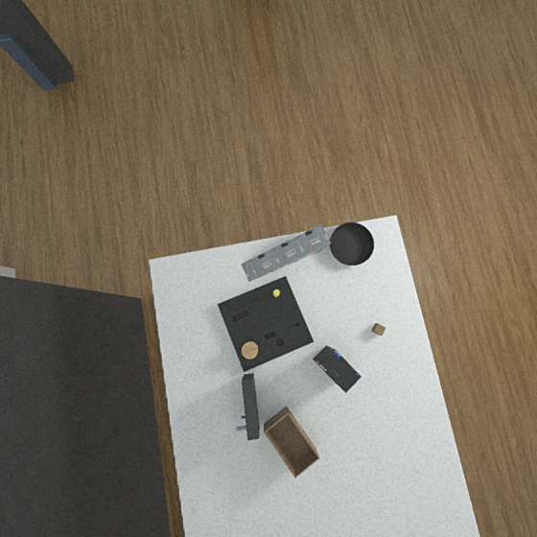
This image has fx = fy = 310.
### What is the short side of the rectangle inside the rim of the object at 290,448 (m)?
0.053

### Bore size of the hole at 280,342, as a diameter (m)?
0.016

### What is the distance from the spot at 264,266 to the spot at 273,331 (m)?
0.140

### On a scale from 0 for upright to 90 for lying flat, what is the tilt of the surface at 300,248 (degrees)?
74

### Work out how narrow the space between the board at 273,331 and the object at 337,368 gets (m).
0.024

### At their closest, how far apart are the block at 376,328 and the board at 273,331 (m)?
0.126

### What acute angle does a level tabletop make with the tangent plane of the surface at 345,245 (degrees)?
0

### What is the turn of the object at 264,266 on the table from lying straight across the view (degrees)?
24

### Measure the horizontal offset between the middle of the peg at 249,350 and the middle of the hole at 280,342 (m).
0.063

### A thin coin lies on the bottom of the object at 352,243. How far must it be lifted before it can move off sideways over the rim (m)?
0.018

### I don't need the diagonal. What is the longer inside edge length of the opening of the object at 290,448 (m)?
0.094

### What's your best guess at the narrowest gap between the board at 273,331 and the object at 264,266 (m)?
0.019

